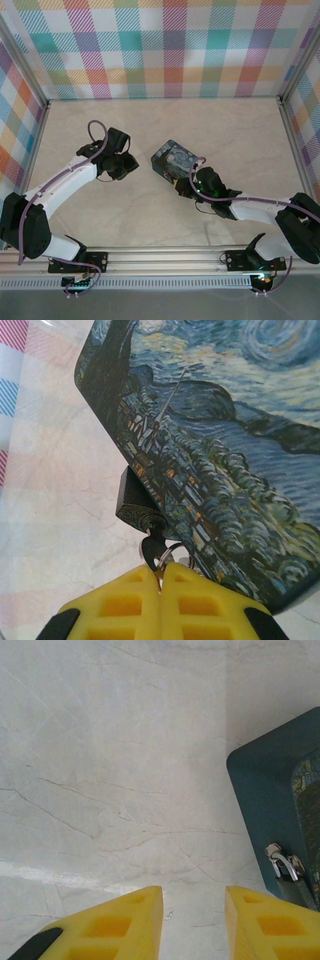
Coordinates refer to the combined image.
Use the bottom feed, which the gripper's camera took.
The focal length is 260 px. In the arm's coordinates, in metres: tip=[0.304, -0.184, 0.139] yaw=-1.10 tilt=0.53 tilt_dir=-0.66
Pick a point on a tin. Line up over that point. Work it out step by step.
Tin: at (269, 793)
Spot straight below the gripper: (117, 815)
Error right in the picture: about 0.095 m
Error up in the picture: about 0.018 m
Picture right, in the arm's axes = (cos(yaw), sin(yaw)) = (cos(-1.10), sin(-1.10)) = (0.454, -0.891)
Picture up, in the arm's axes = (-sin(yaw), cos(yaw)) = (0.891, 0.454)
Move = error right * picture right + error up * picture up = 0.095 * (0.454, -0.891) + 0.018 * (0.891, 0.454) = (0.059, -0.076) m
Target = tip + move = (0.304, -0.184) + (0.059, -0.076) = (0.363, -0.260) m
Distance to move = sqrt(0.059^2 + (-0.076)^2) = 0.096 m
Already lined up (within 0.02 m)? 0.096 >= 0.02, so no
